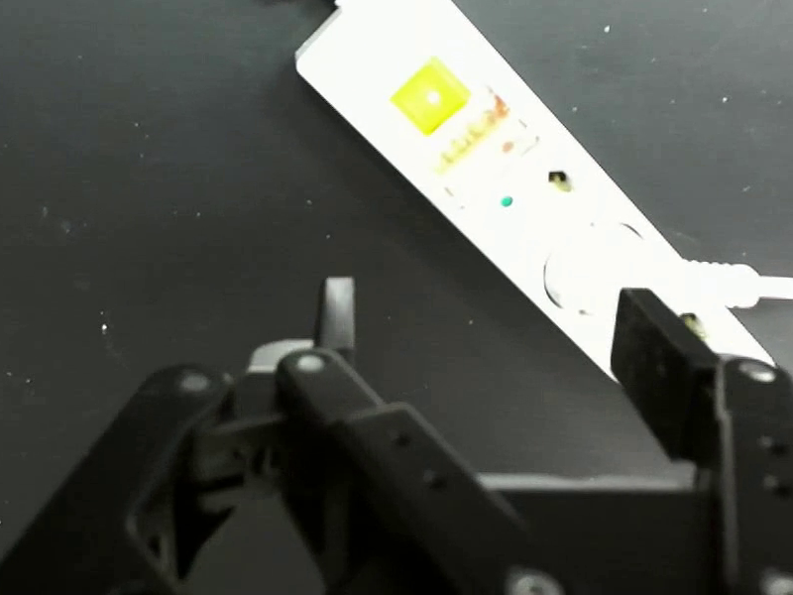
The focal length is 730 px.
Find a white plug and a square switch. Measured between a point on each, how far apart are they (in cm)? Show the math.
White plug: at (720, 282), depth ≈ 26.5 cm
Square switch: at (432, 95), depth ≈ 26.4 cm
Gap in the image plane ≈ 12.5 cm
Depth gap = 26.5 − 26.4 = 0.1 cm
Total distance = √(gap in the image plane² + depth gap²) = √(12.5² + 0.1²) = 12.5 cm
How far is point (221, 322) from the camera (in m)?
0.307
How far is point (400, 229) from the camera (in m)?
0.295
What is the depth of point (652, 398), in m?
0.147
